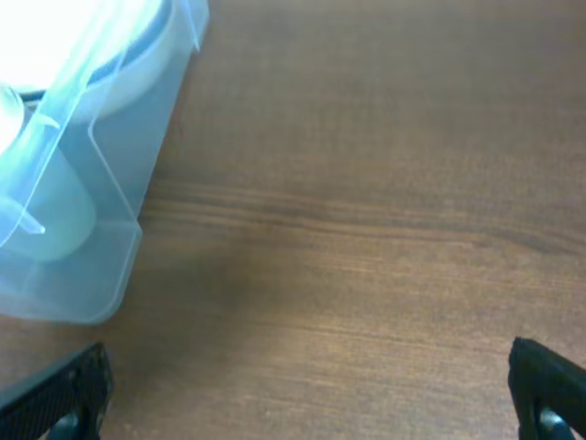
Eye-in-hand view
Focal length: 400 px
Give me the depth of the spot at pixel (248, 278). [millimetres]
278 mm.
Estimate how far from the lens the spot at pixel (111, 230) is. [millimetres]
291 mm.
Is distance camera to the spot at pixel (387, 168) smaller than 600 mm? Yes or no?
Yes.
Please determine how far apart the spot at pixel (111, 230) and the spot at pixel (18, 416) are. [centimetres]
24.0 cm.
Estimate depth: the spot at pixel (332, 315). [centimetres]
26.0 cm.
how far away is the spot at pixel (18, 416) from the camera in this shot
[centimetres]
6.9 cm.
